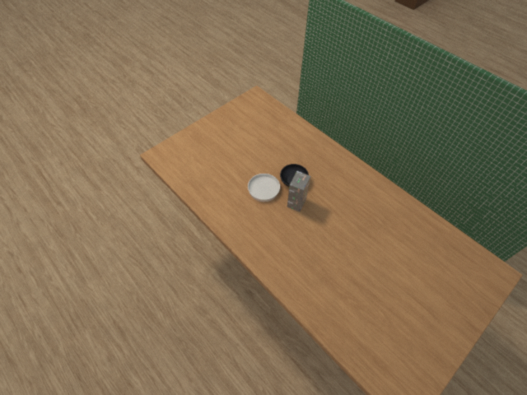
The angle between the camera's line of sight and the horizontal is 56 deg.
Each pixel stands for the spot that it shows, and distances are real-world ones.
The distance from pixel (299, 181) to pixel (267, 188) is 15.5 centimetres.
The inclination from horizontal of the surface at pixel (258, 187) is 0 deg.
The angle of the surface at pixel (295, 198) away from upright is 0 deg.
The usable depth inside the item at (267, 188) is 1.2 centimetres.
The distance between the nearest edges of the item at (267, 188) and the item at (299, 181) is 4.2 centimetres.
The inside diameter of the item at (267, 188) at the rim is 9.8 centimetres.
